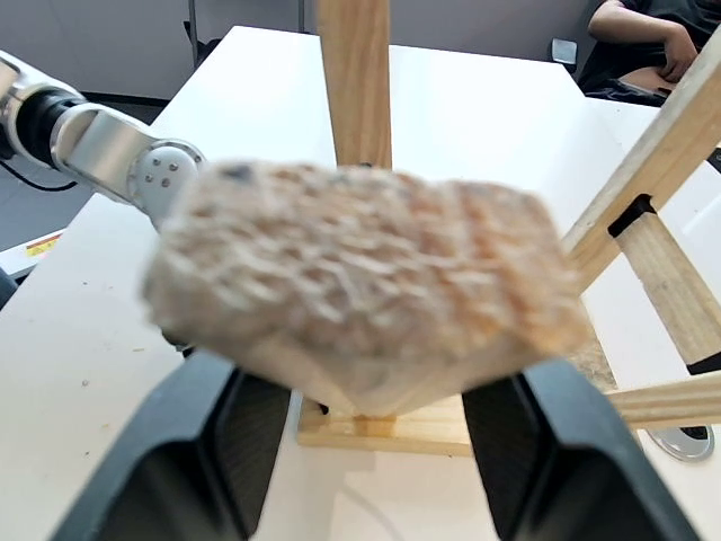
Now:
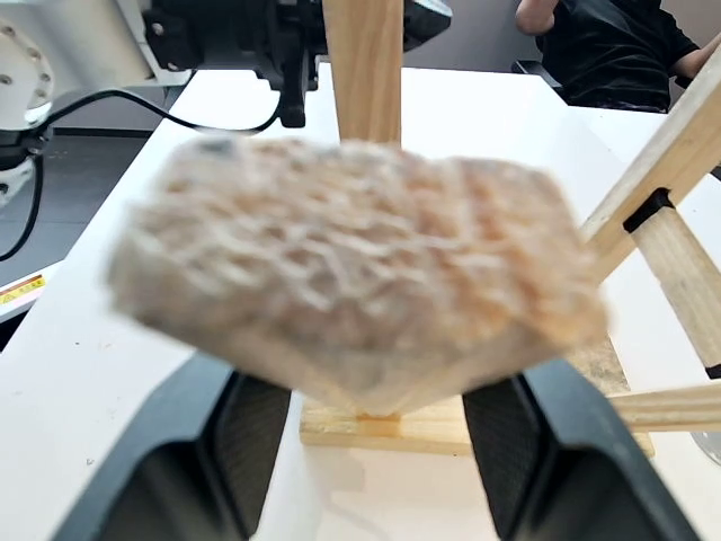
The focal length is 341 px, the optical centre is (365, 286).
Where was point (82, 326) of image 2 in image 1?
[86, 280]
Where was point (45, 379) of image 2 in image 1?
[49, 323]
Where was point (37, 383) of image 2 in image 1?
[42, 327]
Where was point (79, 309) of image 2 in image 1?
[84, 264]
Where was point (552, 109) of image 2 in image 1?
[567, 101]
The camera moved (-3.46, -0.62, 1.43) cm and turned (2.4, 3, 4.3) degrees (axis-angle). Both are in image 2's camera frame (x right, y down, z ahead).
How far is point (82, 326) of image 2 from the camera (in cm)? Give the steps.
Match in image 1: (86, 280)
Lens distortion: small
Without the rotation = (86, 280) rotated by (-2.4, -3, -4.3) degrees = (55, 317)
Shift in x = 55 - 82 = -27 px
Pixels from centre = 55 - 365 = -310 px
Depth = (focal length * move right - pixels from centre * move ahead) / shift = (341 * (-3.46) - (-310) * 1.43) / (-27) = (-1179.86 - (-443.3)) / (-27) = -736.56 / (-27) = 27.3 cm
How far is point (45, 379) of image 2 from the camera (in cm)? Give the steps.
Match in image 1: (49, 323)
Lens distortion: small
Without the rotation = (49, 323) rotated by (-2.4, -3, -4.3) degrees = (16, 366)
Shift in x = 16 - 45 = -29 px
Pixels from centre = 16 - 365 = -349 px
Depth = (focal length * move right - pixels from centre * move ahead) / shift = (341 * (-3.46) - (-349) * 1.43) / (-29) = (-1179.86 - (-499.07)) / (-29) = -680.79 / (-29) = 23.5 cm
